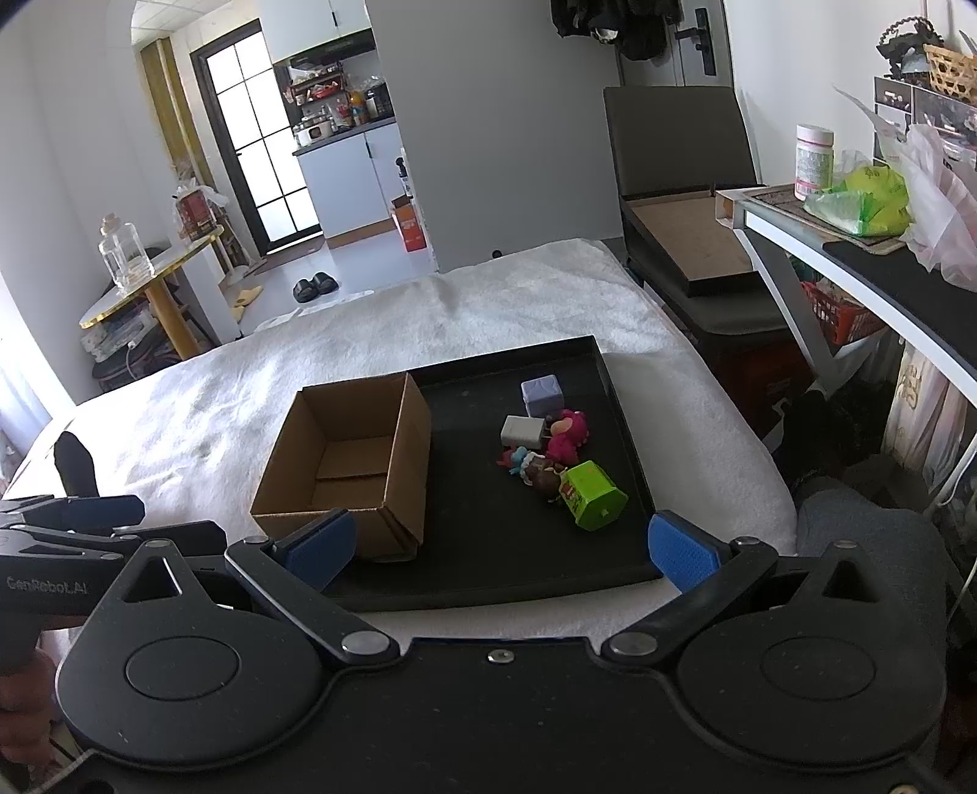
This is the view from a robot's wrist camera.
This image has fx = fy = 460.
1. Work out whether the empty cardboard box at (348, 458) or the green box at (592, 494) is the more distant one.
empty cardboard box
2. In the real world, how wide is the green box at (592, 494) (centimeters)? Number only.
4.6
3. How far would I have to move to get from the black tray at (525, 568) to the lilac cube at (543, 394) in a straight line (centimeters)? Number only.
19.3
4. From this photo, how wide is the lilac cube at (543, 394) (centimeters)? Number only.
4.2
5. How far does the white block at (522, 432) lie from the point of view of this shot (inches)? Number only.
19.3
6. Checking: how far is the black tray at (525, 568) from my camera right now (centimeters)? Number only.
38.6
